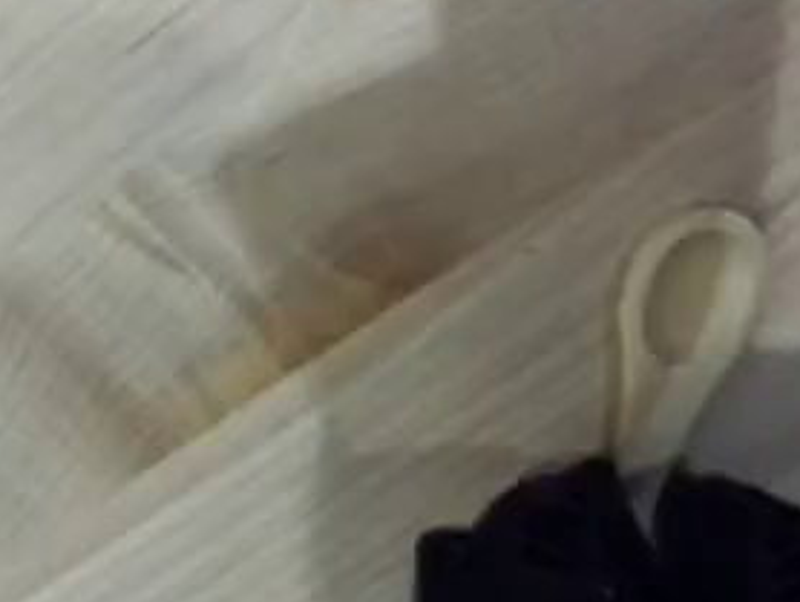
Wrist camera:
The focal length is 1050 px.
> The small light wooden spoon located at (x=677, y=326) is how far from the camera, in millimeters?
Roughly 193 mm
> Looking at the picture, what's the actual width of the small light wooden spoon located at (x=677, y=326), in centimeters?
Roughly 2.5 cm
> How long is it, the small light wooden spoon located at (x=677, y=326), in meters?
Roughly 0.052 m
